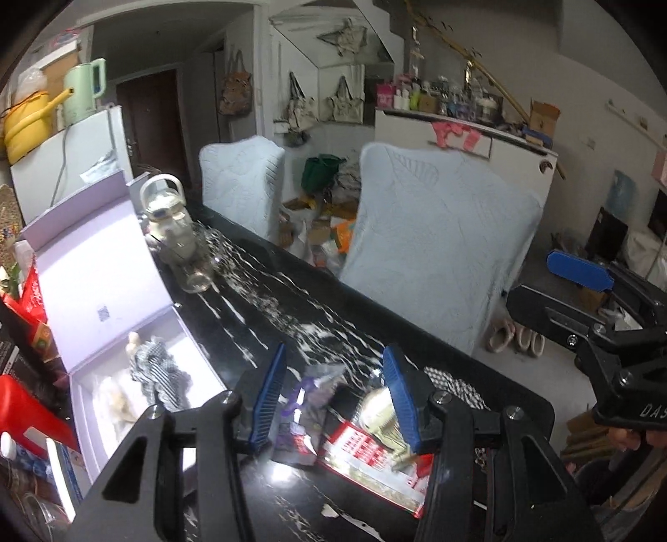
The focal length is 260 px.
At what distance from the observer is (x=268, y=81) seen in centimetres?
144.2

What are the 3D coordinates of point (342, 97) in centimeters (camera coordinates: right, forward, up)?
(9.5, 200.1, 177.2)

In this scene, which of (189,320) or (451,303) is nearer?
(189,320)

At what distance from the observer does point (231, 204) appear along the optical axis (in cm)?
70.3

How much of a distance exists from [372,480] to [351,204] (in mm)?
1982

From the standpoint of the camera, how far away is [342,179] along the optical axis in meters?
1.993

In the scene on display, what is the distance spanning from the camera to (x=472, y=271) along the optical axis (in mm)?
504

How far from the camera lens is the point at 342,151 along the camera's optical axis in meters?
2.120

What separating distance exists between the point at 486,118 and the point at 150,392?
184.7 centimetres

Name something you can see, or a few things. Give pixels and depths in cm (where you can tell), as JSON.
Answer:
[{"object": "purple packet", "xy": [311, 392], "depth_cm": 24.8}, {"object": "checkered soft toy", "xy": [156, 367], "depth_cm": 24.3}, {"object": "open lilac box", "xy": [104, 284]}, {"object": "cream plush", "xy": [377, 413], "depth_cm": 25.9}, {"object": "black marbled table", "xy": [267, 300], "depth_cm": 41.9}, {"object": "glass", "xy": [196, 279]}]

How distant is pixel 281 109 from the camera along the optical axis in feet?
5.449

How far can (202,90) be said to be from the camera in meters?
2.221

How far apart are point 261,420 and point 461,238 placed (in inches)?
21.74

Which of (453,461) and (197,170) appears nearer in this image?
(453,461)

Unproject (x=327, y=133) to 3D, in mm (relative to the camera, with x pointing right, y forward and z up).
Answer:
(-41, 2119, 1397)

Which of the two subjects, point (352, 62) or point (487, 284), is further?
point (352, 62)

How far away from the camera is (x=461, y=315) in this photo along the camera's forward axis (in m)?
0.531

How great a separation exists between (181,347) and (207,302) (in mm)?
105
